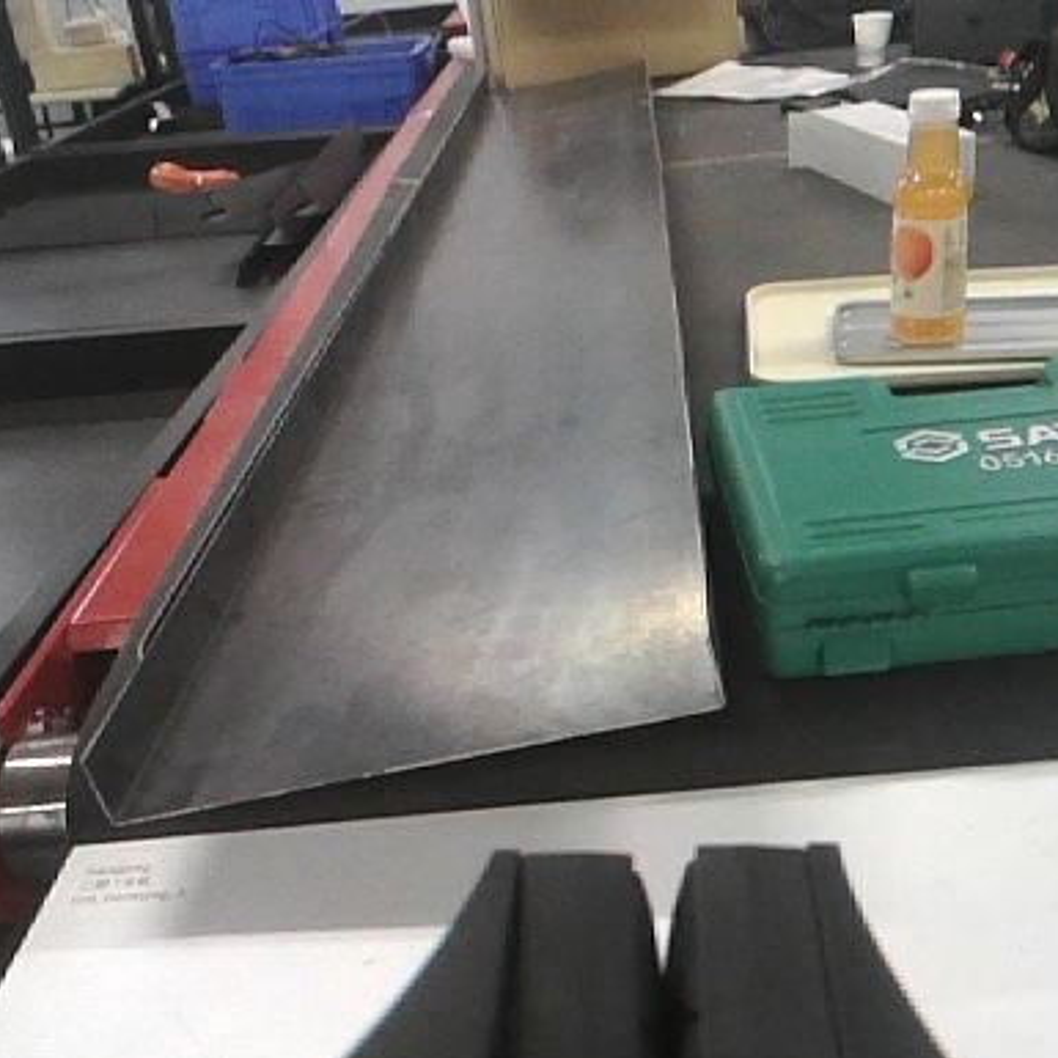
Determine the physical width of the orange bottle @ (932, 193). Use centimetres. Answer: 5.6
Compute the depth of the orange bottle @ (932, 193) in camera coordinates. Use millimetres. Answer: 1074
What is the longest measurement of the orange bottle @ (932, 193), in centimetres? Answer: 19.7
